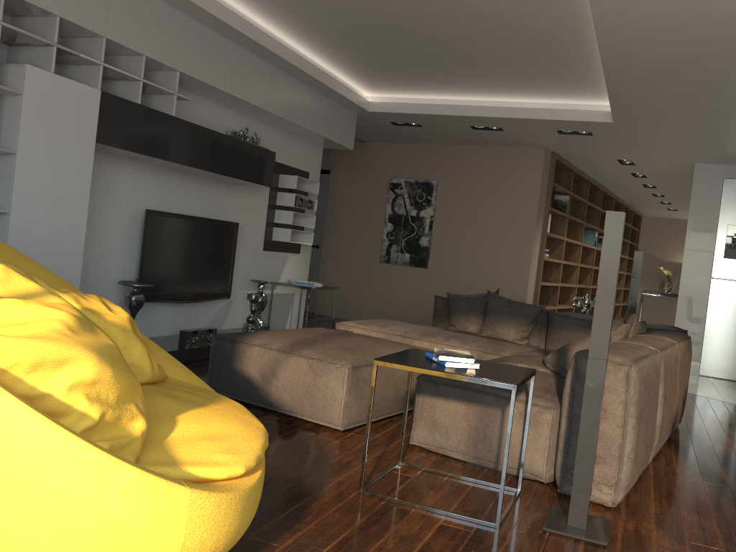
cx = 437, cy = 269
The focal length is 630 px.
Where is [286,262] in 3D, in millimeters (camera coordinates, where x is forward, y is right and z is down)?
(6774, -1619, -75)

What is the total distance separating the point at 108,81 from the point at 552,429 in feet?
11.9

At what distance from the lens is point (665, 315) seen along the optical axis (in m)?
13.9

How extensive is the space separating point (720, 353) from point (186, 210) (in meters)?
5.99

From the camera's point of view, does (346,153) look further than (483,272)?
Yes

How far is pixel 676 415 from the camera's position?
13.4ft

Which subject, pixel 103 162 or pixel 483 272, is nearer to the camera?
pixel 103 162

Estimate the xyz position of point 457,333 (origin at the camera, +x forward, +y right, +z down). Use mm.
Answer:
(5015, 158, 509)

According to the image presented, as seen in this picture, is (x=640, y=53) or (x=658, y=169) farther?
(x=658, y=169)

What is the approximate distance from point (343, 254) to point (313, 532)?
22.7 feet

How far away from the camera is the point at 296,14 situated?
186 inches

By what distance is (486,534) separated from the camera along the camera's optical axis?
236 cm

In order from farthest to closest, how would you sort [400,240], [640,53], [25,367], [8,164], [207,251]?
[400,240] → [207,251] → [640,53] → [8,164] → [25,367]

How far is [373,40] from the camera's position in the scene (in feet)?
16.7

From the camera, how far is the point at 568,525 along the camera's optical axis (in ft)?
8.19

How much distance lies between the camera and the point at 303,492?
8.37ft

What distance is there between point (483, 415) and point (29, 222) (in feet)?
8.90

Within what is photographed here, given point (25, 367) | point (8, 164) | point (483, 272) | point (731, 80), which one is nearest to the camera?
point (25, 367)

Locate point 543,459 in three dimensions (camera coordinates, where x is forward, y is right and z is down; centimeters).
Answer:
(294, 49, 88)

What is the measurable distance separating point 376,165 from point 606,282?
665 cm

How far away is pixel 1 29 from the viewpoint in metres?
3.33

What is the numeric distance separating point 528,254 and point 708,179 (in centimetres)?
228

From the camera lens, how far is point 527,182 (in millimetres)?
7736
